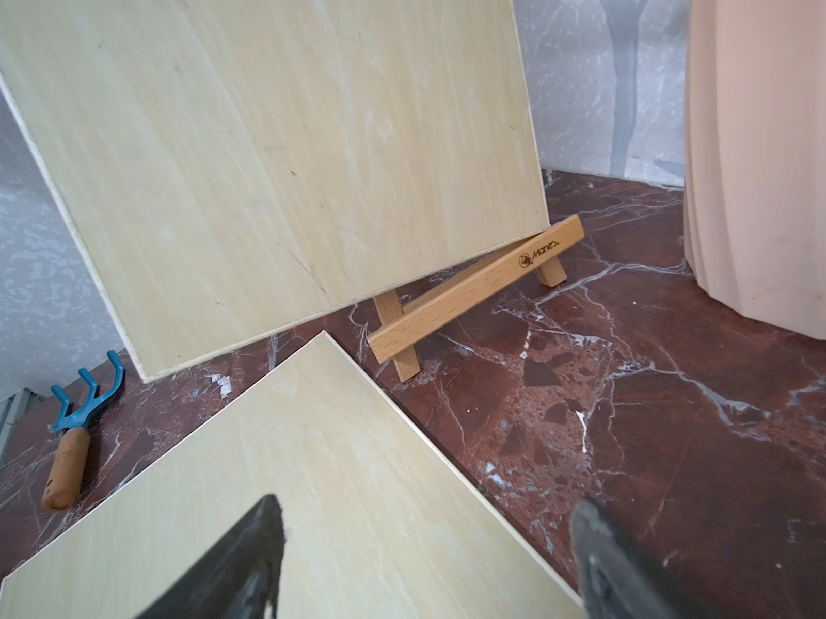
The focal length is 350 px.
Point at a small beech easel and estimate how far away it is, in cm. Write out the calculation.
Position in the image: (476, 290)
Opposite edges: (373, 350), (579, 219)
Apparent size = √((579 − 373)² + (350 − 219)²) = 244 px
Real size ≈ 19.3 cm
Distance = focal length × real size ÷ apparent size = 350 × 19.3 ÷ 244 = 27.7 cm
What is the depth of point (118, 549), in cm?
25.8
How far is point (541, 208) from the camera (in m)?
0.284
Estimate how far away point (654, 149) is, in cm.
39.8
